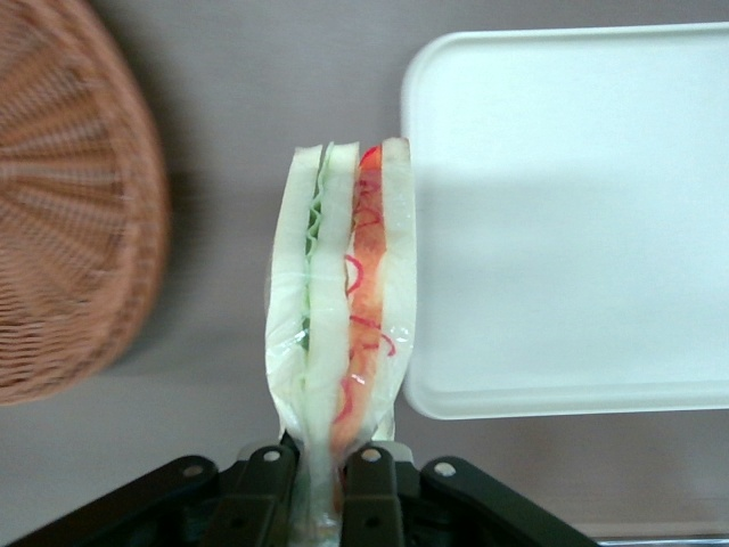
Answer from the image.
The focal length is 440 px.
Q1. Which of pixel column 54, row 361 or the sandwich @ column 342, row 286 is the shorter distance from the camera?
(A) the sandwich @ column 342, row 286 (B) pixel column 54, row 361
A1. (A) the sandwich @ column 342, row 286

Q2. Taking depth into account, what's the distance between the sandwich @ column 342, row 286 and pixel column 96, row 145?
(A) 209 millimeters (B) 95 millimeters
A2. (A) 209 millimeters

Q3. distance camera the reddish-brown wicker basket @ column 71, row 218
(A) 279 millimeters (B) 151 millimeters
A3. (A) 279 millimeters

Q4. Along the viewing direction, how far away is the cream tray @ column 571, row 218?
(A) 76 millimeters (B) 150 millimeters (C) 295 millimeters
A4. (C) 295 millimeters

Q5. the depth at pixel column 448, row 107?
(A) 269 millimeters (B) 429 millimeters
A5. (A) 269 millimeters

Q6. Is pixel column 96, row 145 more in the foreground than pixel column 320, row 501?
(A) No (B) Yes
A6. (A) No

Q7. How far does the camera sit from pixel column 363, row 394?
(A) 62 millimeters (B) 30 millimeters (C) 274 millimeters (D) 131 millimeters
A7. (D) 131 millimeters

